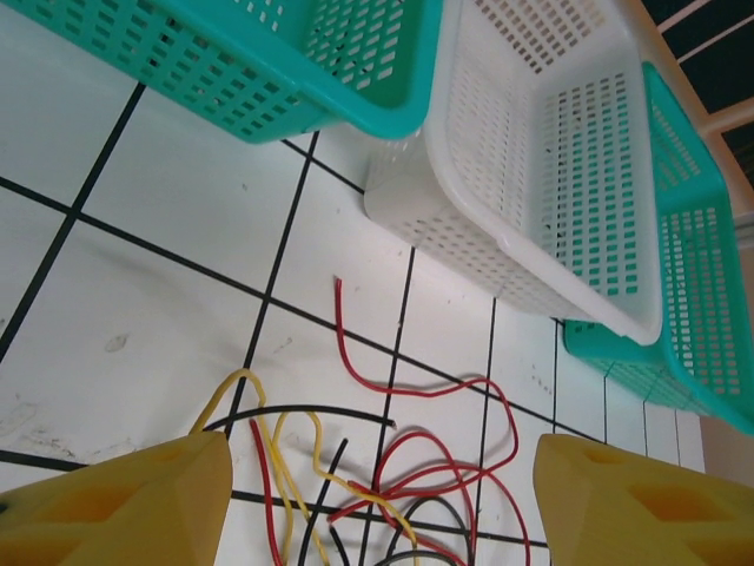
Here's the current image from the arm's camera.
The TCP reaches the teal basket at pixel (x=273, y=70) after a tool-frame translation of four centimetres left, seven centimetres up and eleven centimetres forward.
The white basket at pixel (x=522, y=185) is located forty-two centimetres from the end effector's fingertips.
